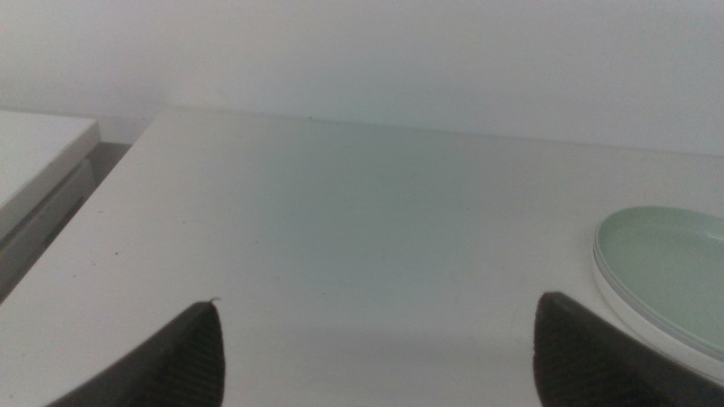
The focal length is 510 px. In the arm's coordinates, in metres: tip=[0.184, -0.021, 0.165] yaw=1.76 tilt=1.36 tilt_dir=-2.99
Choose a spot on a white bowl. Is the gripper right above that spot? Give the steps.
White bowl: at (636, 315)
Spot straight below the gripper: below the image
Gap right in the image ~ 0.212 m
Gap up in the image ~ 0.174 m
Image right, in the arm's axes = (cos(yaw), sin(yaw)) = (cos(1.76), sin(1.76)) = (-0.188, 0.982)
Image up, in the arm's axes = (-sin(yaw), cos(yaw)) = (-0.982, -0.188)
Move = gap right * image right + gap up * image up = 0.212 * (-0.188, 0.982) + 0.174 * (-0.982, -0.188) = (-0.211, 0.175) m
Goal = tip + move = (0.184, -0.021) + (-0.211, 0.175) = (-0.027, 0.154) m
Length of the move = sqrt((-0.211)**2 + 0.175**2) = 0.274 m
Lined up (within 0.02 m)? 0.274 >= 0.02, so no
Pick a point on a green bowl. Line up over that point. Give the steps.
Green bowl: at (668, 266)
Spot straight below the gripper: below the image
Gap right in the image ~ 0.284 m
Gap up in the image ~ 0.253 m
Image right, in the arm's axes = (cos(yaw), sin(yaw)) = (cos(1.76), sin(1.76)) = (-0.188, 0.982)
Image up, in the arm's axes = (-sin(yaw), cos(yaw)) = (-0.982, -0.188)
Move = gap right * image right + gap up * image up = 0.284 * (-0.188, 0.982) + 0.253 * (-0.982, -0.188) = (-0.302, 0.231) m
Goal = tip + move = (0.184, -0.021) + (-0.302, 0.231) = (-0.118, 0.210) m
Length of the move = sqrt((-0.302)**2 + 0.231**2) = 0.380 m
Lined up already (within 0.02 m)? 0.380 >= 0.02, so no
